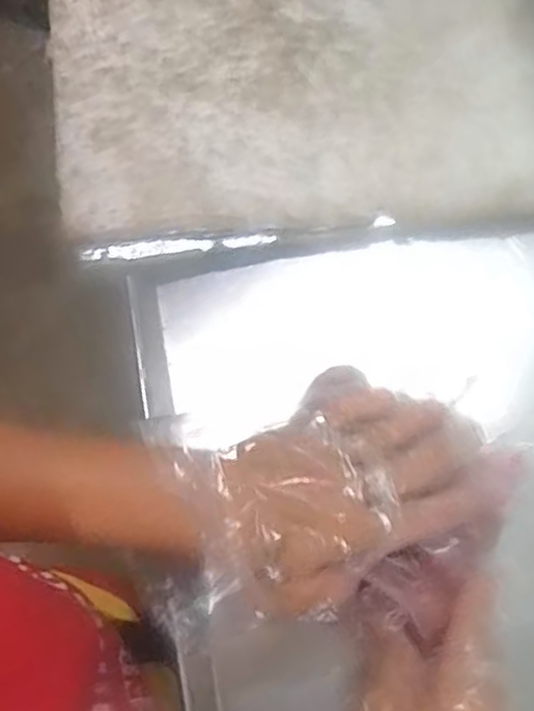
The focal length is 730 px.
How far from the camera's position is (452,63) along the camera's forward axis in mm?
514

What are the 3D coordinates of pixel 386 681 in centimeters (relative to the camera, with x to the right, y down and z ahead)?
(5.5, 14.9, 32.7)

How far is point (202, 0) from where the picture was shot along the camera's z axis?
0.554m

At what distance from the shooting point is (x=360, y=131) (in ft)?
1.641

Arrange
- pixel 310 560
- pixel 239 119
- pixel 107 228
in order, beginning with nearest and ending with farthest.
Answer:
pixel 310 560
pixel 107 228
pixel 239 119

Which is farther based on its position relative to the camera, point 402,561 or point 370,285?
point 370,285

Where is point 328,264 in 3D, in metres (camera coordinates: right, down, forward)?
(0.041, -0.060, 0.493)

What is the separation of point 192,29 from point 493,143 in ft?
0.756

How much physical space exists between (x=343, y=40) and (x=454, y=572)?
1.245 ft

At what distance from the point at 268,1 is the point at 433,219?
0.714ft

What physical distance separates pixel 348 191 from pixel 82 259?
177mm

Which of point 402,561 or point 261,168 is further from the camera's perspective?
point 261,168

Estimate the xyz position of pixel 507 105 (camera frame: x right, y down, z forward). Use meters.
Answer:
(0.160, -0.166, 0.500)

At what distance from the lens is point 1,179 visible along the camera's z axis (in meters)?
1.671

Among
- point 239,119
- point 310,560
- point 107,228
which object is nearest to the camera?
point 310,560

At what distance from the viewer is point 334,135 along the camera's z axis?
0.500 meters

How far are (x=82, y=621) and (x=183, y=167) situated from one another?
30.0 centimetres

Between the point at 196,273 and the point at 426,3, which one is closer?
the point at 196,273

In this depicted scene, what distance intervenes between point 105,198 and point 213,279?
0.085 metres

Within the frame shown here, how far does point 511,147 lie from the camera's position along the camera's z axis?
49.2 cm

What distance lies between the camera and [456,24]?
525 mm

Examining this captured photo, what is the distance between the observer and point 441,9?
530mm

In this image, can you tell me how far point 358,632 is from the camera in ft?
1.185
